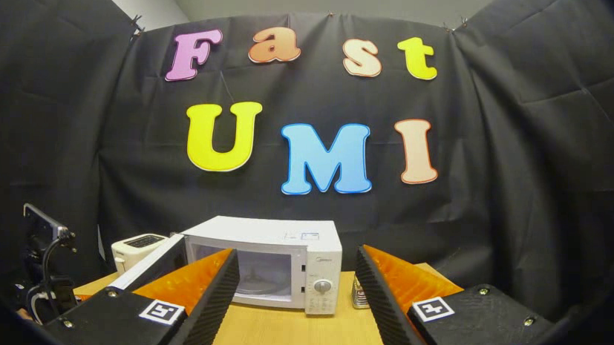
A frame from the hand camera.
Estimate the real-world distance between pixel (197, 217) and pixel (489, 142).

Straight line: 125.2 cm.

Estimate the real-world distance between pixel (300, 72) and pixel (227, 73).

Straight line: 31.3 cm.

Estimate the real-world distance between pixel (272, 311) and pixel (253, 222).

Straight line: 32.3 cm.

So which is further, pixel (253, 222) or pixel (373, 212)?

Pixel (373, 212) lies farther out.

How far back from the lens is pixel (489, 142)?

Pixel (489, 142) sits about 79.3 cm away.

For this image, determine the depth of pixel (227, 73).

Depth: 88.6 cm.

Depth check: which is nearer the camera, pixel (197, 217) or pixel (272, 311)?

Pixel (272, 311) sits closer.

